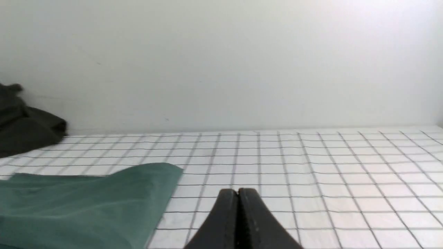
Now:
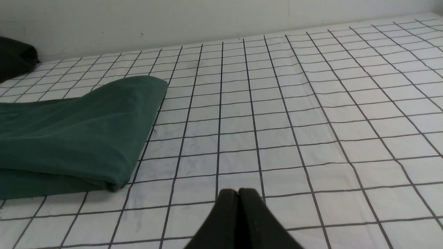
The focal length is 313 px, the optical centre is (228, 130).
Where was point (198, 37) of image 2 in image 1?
[216, 126]
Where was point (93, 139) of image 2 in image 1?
[105, 224]
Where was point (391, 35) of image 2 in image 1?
[399, 144]
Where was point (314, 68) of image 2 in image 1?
[323, 170]
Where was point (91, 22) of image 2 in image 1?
[121, 105]
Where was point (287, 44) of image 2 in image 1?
[299, 142]
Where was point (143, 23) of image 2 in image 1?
[167, 110]
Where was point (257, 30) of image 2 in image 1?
[272, 125]
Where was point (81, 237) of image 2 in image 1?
out of view
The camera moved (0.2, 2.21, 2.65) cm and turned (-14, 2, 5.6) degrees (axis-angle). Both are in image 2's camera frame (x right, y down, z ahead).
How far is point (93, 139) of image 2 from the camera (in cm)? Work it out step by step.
In image 1: (105, 224)
Lens distortion: small
Corrected for the turn = (105, 224) rotated by (14, -2, -5.6) degrees = (104, 157)
Parallax in y = 157 - 139 = 18 px
Pixels from centre = 157 - 130 = 27 px
Depth = (focal length * move down - pixels from centre * move ahead) / parallax = (313 * 2.21 - 27 * 2.65) / 18 = (691.73 - 71.55) / 18 = 620.18 / 18 = 34.5 cm
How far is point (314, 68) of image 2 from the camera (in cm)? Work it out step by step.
In image 1: (323, 170)
Lens distortion: small
Corrected for the turn = (323, 170) rotated by (14, -2, -5.6) degrees = (311, 84)
Parallax in y = 84 - 68 = 16 px
Pixels from centre = 84 - 130 = -46 px
Depth = (focal length * move down - pixels from centre * move ahead) / parallax = (313 * 2.21 - (-46) * 2.65) / 16 = (691.73 - (-121.9)) / 16 = 813.63 / 16 = 50.9 cm
